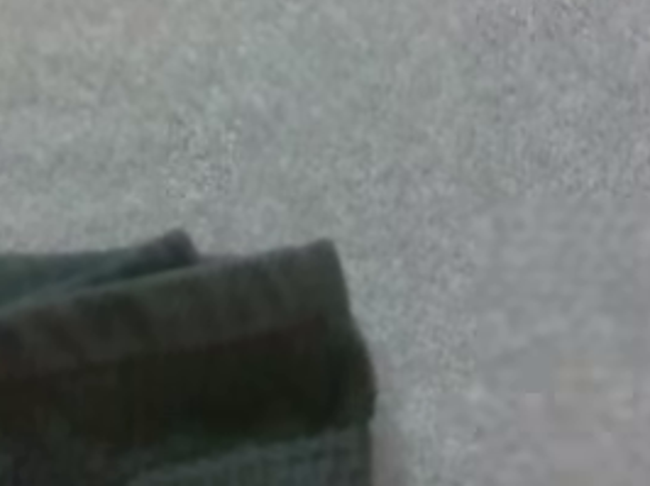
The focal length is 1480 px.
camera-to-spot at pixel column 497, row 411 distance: 33.1 cm.
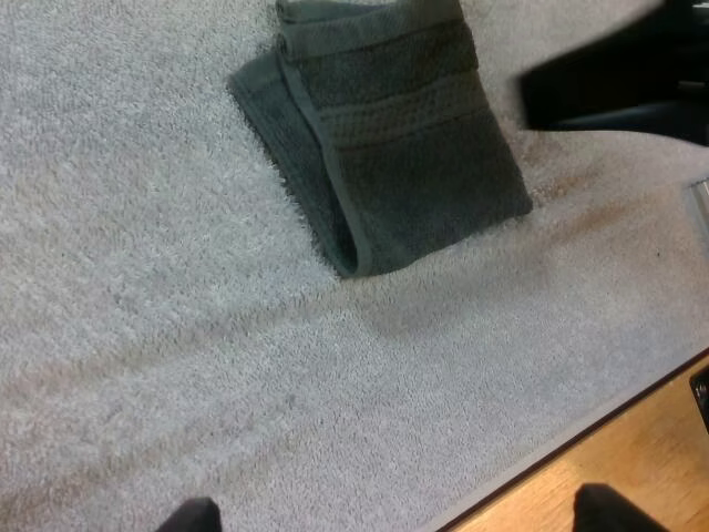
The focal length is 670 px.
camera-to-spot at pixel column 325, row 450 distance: 34.7 cm.
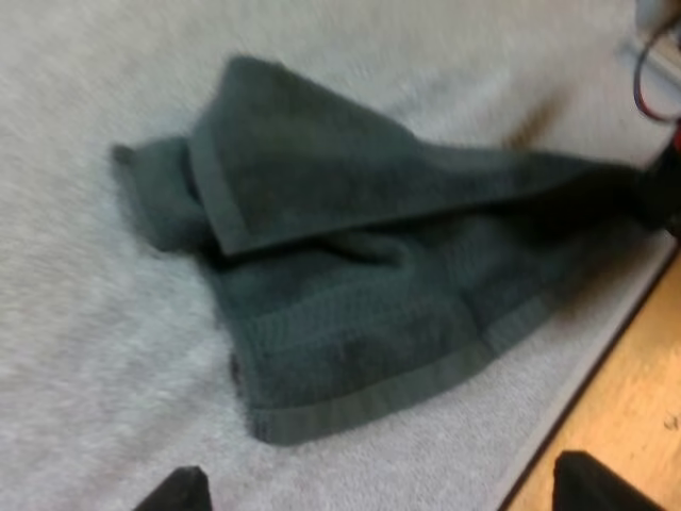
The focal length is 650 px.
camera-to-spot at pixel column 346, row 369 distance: 33.2 cm.
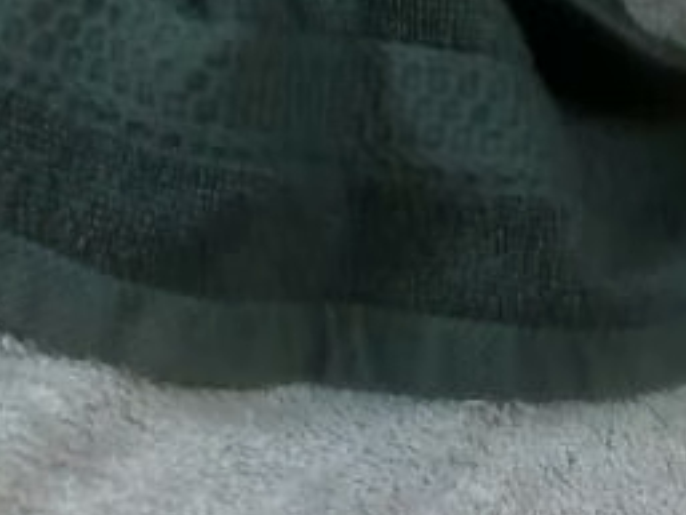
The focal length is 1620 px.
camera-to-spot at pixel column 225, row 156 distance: 32.2 cm.
